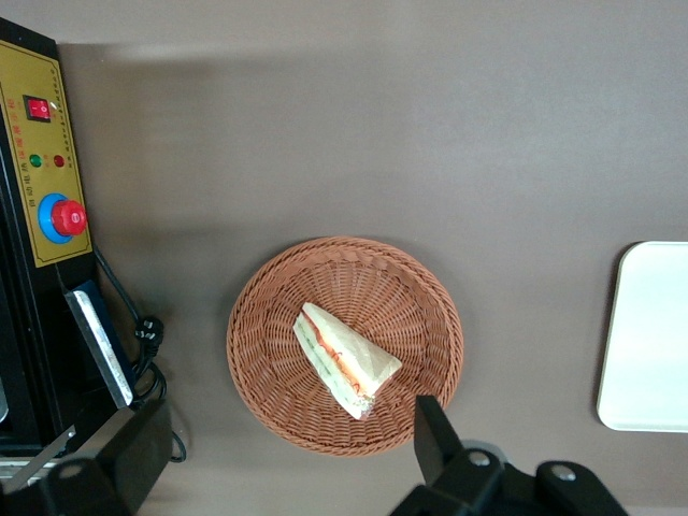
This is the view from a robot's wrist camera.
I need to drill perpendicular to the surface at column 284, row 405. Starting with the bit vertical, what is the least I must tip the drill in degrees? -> around 55°
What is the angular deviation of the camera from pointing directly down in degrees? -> around 12°
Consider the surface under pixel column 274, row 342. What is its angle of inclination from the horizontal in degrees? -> around 3°
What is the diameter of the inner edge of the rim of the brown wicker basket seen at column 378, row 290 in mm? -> around 271 mm
